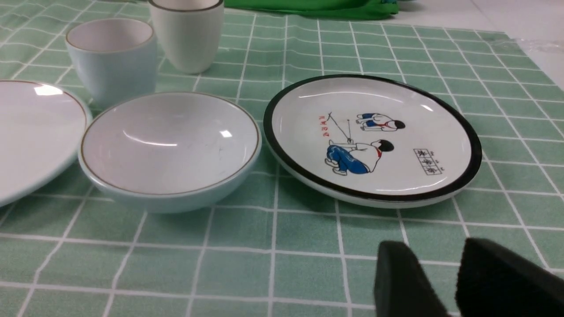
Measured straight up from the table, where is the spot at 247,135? Its height is 1.5 inches.
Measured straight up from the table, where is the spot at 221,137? Its height is 0.7 inches.
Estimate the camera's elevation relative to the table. The camera is at 9.1 inches.
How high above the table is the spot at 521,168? Its height is 0.0 inches.
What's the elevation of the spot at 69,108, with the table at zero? Its height is 0.7 inches.
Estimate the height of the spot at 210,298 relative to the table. It's 0.0 inches up.
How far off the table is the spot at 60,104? Its height is 0.6 inches.
